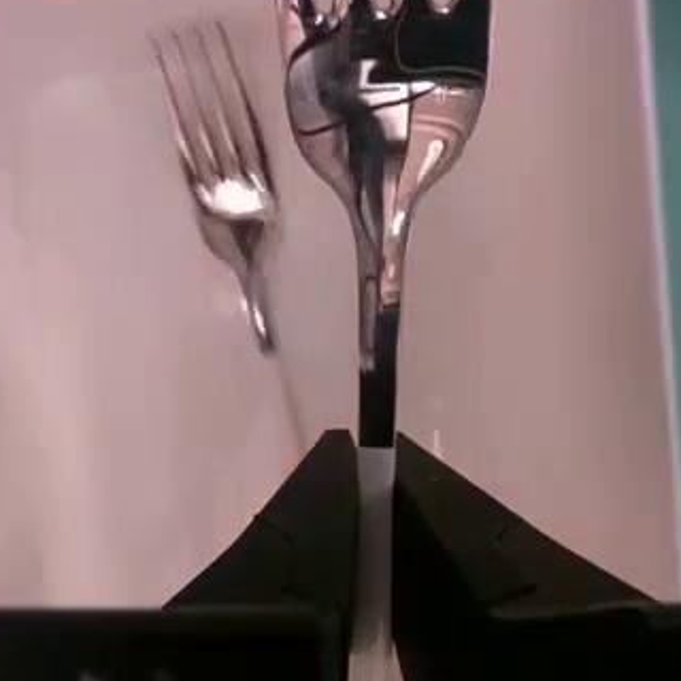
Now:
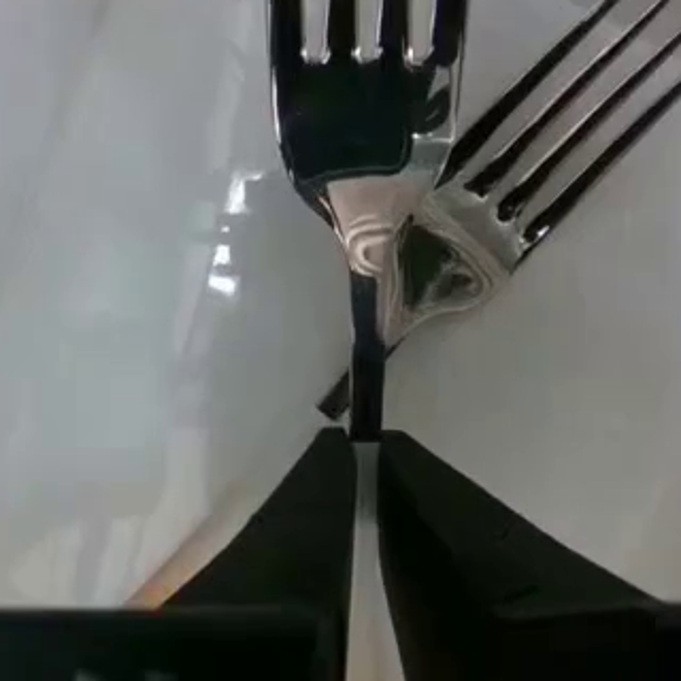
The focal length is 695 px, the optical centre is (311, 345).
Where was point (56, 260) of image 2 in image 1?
[86, 293]
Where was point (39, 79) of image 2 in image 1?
[54, 184]
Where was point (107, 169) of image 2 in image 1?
[105, 229]
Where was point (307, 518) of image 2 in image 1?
on the gripper
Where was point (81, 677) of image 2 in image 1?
on the gripper
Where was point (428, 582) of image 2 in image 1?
on the gripper
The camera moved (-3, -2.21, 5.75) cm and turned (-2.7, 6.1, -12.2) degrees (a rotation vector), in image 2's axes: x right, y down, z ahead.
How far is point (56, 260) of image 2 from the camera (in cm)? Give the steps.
Same point in image 1: (86, 293)
Lens distortion: small
With the camera's turn undone = (86, 293) rotated by (2.7, -6.1, 12.2) degrees = (21, 201)
Parallax in y = 201 - 260 = -59 px
Pixels from centre = 201 - 345 = -144 px
Depth = (focal length × move down - pixels from centre × move ahead) / parallax = (695 × (-2.21) - (-144) × 5.75) / (-59) = (-1535.95 - (-828)) / (-59) = -707.95 / (-59) = 12.0 cm
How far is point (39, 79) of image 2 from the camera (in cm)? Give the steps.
Same point in image 1: (54, 184)
Lens distortion: small
With the camera's turn undone = (54, 184) rotated by (2.7, -6.1, 12.2) degrees = (9, 79)
Parallax in x = 9 - 39 = -30 px
Pixels from centre = 9 - 311 = -302 px
Depth = (focal length × move right - pixels from centre × move ahead) / parallax = (695 × (-3) - (-302) × 5.75) / (-30) = (-2085 - (-1736.5)) / (-30) = -348.5 / (-30) = 11.6 cm
